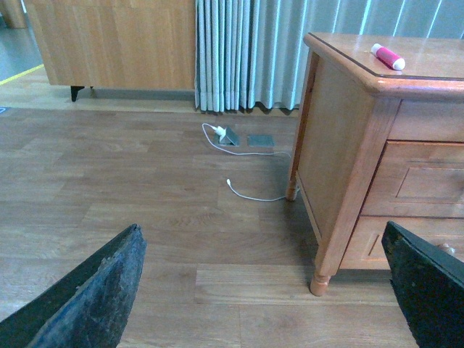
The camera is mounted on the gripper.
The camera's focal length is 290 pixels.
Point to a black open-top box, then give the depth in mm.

not in frame

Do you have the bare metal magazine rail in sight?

no

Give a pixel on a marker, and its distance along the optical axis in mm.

(x=388, y=57), 418 mm

